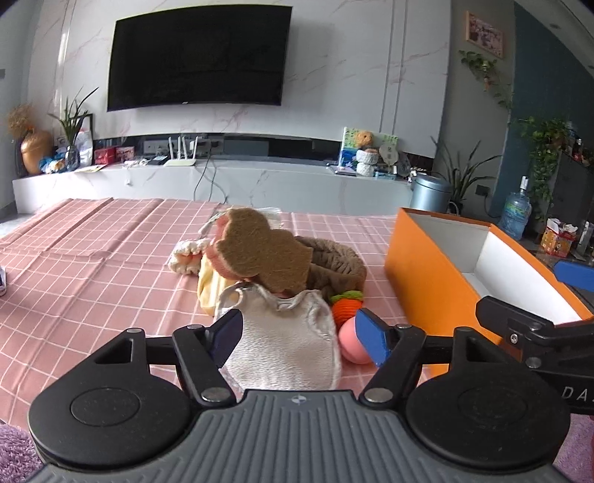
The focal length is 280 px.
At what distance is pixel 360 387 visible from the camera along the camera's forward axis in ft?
0.82

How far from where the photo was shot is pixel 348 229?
61.1cm

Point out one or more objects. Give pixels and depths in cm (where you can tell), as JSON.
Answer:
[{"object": "empty orange box", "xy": [427, 275], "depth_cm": 30.8}, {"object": "white TV bench", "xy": [260, 182], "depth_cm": 156.0}, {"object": "pink ball", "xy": [353, 346]}, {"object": "white cloth pouch", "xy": [290, 334], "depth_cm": 25.8}, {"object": "purple rug", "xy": [15, 446]}, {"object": "brown duck-shaped sponge", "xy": [266, 253], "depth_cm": 28.9}]

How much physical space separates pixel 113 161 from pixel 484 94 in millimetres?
2854

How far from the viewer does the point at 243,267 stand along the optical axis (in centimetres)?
26.8

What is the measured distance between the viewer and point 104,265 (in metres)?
0.38

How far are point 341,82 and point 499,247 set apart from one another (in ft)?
5.11

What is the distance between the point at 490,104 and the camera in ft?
5.32

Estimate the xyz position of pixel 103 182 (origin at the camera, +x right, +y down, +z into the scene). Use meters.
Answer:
(-1.257, -0.427, 1.416)

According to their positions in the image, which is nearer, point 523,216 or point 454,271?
point 454,271

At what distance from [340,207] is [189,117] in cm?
114.6

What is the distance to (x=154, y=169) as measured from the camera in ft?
4.73

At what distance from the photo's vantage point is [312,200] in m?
1.64

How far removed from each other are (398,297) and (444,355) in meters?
0.33

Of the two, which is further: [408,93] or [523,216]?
[523,216]

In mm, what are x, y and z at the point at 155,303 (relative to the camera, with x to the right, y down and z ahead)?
(-189, 72, 326)

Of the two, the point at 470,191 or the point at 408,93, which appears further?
the point at 470,191

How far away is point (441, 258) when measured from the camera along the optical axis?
0.28 metres
